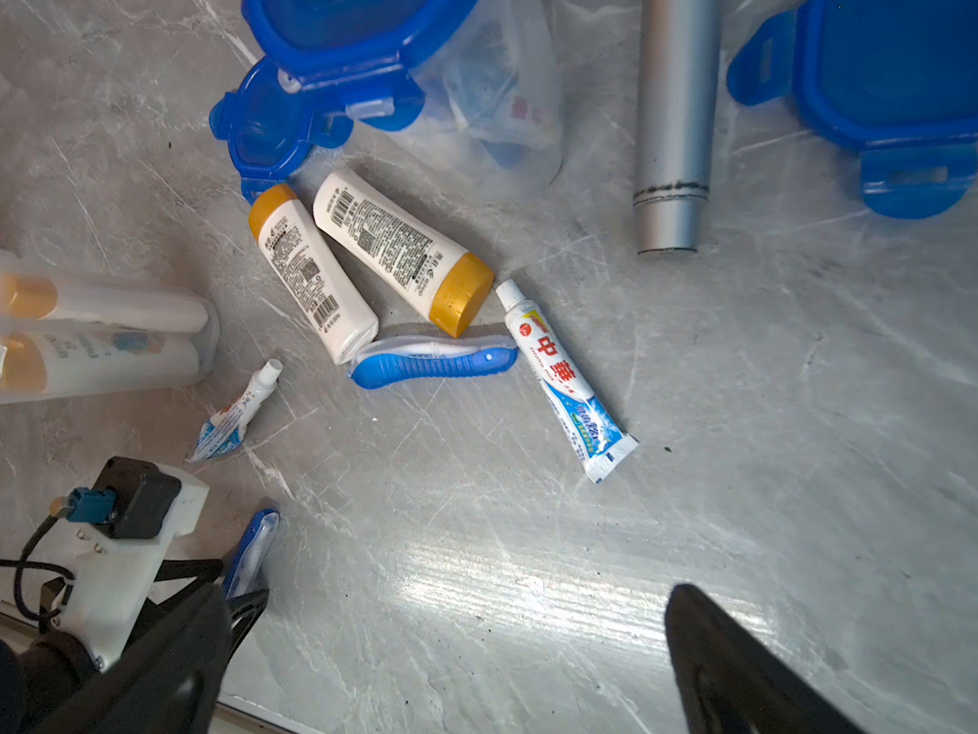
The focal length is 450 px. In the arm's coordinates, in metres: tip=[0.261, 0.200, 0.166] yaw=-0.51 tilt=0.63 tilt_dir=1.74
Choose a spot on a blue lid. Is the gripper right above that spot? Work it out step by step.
Blue lid: at (912, 56)
Spot straight below the gripper: (571, 462)
Gap right in the image: about 0.131 m
Gap up in the image: about 0.161 m
Image right, in the arm's axes = (cos(yaw), sin(yaw)) = (cos(-0.51), sin(-0.51)) = (0.873, -0.488)
Image up, in the arm's axes = (-sin(yaw), cos(yaw)) = (0.488, 0.873)
Move = gap right * image right + gap up * image up = 0.131 * (0.873, -0.488) + 0.161 * (0.488, 0.873) = (0.193, 0.077) m
New position = tip + move = (0.261, 0.200) + (0.193, 0.077) = (0.454, 0.277) m
Distance to move = sqrt(0.193^2 + 0.077^2) = 0.208 m
Lined up (within 0.02 m)? 0.208 >= 0.02, so no
